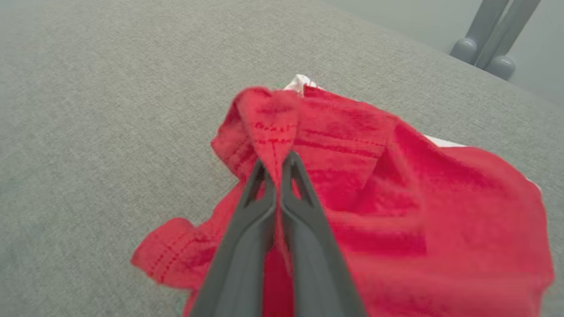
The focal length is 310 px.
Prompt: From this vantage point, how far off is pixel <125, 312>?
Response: 6.7 in

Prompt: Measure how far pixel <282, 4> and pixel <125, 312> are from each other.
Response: 14.1 in

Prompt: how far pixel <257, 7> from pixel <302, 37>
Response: 3.4 in

